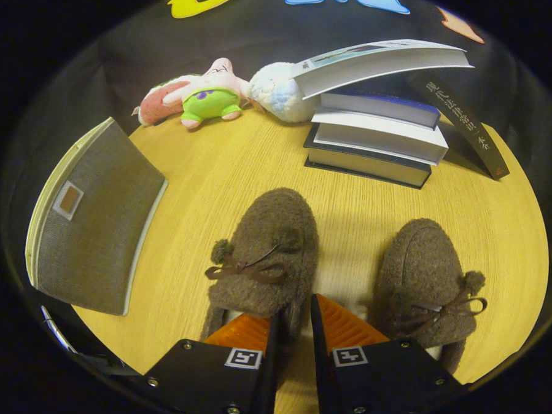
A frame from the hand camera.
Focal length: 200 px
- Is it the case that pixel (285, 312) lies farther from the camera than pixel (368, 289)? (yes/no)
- no
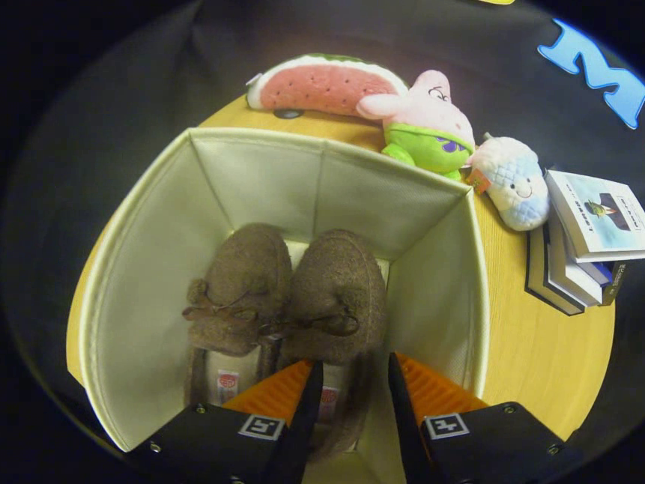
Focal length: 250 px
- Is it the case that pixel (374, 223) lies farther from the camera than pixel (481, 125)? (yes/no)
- no
